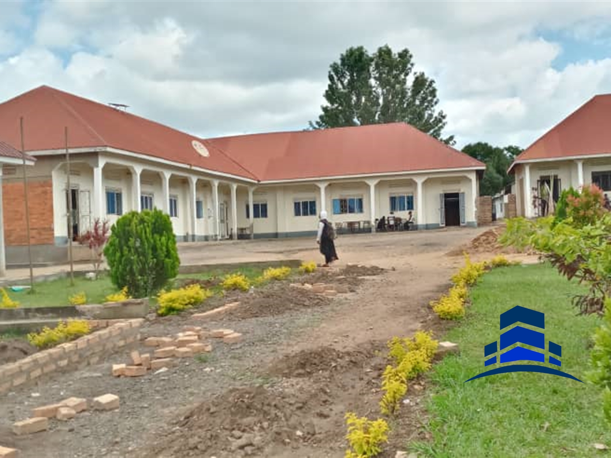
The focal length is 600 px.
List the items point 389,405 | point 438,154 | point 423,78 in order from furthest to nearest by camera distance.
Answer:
point 423,78 → point 438,154 → point 389,405

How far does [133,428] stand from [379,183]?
1127 inches

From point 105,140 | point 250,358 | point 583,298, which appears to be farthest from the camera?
point 105,140

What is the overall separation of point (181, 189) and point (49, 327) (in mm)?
20827

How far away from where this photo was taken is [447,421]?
358cm

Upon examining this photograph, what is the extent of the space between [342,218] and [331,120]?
17.0 meters

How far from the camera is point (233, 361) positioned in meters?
5.93

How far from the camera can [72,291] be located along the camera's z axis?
11250mm

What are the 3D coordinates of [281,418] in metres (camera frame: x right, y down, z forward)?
(-0.16, 1.26, 4.00)

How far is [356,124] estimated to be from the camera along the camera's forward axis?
4719cm

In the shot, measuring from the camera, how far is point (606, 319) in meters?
2.25

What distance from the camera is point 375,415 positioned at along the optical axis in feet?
12.9

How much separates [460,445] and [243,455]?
125 centimetres

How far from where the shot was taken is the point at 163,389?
5242 mm

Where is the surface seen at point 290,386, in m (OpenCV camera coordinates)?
(-0.12, 1.24, 4.76)

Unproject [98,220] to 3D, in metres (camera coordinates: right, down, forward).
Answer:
(-5.40, -0.23, 15.73)

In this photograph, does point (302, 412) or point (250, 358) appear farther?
point (250, 358)

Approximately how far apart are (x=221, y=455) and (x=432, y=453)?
4.03 ft

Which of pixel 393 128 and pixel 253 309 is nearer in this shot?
pixel 253 309

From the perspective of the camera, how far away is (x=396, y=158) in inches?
1238

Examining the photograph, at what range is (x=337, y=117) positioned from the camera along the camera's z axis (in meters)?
47.5

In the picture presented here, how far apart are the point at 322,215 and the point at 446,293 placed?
5888 mm

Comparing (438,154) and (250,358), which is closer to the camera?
(250,358)
